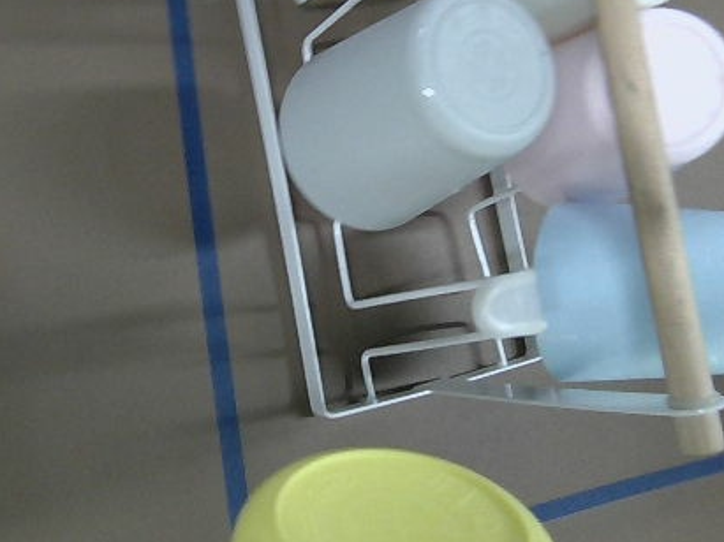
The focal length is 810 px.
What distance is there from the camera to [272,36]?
1.297 feet

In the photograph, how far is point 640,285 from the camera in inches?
11.51

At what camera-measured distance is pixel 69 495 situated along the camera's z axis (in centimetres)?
34.1

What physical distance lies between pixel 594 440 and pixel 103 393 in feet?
0.889

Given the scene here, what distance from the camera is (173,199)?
370mm

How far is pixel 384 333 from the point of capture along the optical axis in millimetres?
412

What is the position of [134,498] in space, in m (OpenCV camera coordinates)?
(-0.099, 0.100, 0.354)

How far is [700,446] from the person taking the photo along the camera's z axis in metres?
0.266

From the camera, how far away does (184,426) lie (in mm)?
365

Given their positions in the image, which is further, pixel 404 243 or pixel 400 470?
pixel 404 243

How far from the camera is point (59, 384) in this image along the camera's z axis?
34.2 cm

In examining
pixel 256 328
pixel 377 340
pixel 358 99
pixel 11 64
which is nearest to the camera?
pixel 358 99

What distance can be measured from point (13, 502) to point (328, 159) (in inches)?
7.65

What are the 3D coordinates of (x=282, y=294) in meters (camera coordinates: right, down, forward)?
(-0.038, 0.011, 0.389)

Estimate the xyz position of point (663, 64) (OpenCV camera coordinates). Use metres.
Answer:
(0.105, -0.072, 0.290)

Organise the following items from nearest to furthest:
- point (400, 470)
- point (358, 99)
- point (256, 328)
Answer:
point (400, 470)
point (358, 99)
point (256, 328)

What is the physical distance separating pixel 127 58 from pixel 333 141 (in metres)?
0.137

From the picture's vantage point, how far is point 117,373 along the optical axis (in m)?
0.354

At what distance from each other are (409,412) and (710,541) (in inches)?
8.52

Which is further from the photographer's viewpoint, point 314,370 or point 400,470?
point 314,370

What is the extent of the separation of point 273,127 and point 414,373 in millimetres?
143

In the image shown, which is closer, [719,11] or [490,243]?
[490,243]

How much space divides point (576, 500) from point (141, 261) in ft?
0.885
